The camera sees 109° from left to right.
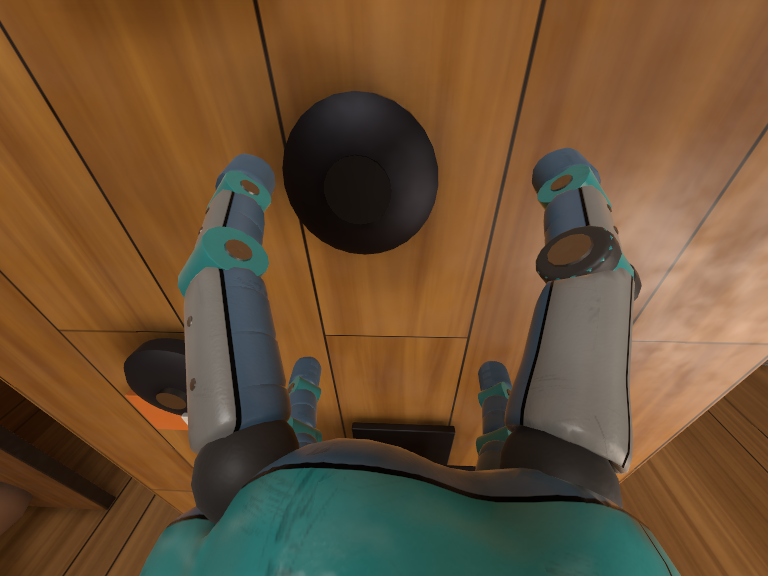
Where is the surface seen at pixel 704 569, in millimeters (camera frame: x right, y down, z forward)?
(1009, 886, 862)

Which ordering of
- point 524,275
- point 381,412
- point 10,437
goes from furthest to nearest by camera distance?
1. point 10,437
2. point 381,412
3. point 524,275

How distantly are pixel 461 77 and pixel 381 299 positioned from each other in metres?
0.161

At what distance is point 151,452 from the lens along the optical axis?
0.447m

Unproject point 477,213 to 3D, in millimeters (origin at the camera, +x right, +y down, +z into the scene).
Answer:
(66, -52, 192)

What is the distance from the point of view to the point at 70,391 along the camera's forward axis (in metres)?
0.352

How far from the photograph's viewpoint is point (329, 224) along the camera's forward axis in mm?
162

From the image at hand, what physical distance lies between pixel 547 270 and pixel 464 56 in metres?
0.145

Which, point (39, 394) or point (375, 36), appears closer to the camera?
point (375, 36)

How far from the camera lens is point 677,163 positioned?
0.551 feet

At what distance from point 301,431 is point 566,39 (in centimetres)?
22.4

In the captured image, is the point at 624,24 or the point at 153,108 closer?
the point at 624,24

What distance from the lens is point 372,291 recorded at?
236 mm

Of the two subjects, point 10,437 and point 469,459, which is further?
point 10,437

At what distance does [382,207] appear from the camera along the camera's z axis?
0.150 meters

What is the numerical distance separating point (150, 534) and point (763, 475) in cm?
230.0

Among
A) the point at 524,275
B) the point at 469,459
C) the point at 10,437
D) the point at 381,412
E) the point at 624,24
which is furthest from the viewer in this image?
the point at 10,437

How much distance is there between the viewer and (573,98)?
0.152 metres

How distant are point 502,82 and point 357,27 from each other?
81mm

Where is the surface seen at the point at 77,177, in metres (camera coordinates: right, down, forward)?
(-0.213, -0.077, 0.191)

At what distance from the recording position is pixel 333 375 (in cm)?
30.6

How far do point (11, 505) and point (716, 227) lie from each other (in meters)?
1.765

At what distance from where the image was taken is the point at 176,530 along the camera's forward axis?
0.141 feet
